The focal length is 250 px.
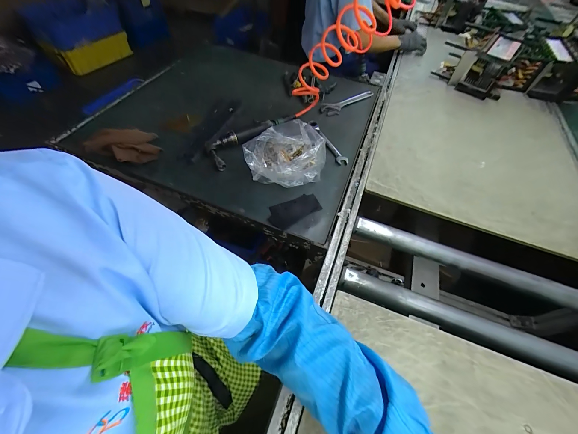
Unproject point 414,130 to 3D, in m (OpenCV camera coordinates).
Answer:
(0.418, -0.286, 0.816)

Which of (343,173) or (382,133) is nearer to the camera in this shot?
(343,173)

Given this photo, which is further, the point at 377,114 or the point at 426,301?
the point at 377,114

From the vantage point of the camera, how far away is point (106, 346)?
16.1 centimetres

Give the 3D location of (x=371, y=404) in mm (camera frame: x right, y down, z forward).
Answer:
(81, 184, 242)

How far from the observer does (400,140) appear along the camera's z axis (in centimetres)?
80.0

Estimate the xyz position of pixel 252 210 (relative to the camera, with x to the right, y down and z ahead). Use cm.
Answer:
(-8.4, -1.5, 57.5)

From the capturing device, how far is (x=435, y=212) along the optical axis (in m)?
0.620

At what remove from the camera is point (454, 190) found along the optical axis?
0.685 metres

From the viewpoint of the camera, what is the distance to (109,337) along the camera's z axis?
16.7 centimetres

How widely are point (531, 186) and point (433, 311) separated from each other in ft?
1.682

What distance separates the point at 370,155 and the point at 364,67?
1.430 feet

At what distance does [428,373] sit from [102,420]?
1.523 feet

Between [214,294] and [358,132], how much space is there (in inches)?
27.49

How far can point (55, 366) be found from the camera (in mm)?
144

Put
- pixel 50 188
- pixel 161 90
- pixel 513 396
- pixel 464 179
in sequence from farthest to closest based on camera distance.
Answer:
pixel 161 90 → pixel 464 179 → pixel 513 396 → pixel 50 188

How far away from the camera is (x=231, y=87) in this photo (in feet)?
3.435

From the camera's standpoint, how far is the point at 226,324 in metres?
0.249

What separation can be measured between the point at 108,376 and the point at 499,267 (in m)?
0.725

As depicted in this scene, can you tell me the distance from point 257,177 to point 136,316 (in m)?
0.459

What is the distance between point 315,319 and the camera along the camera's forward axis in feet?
0.943

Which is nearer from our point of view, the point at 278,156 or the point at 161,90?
the point at 278,156

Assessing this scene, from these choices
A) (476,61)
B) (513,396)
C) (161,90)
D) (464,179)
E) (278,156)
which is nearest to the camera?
(513,396)
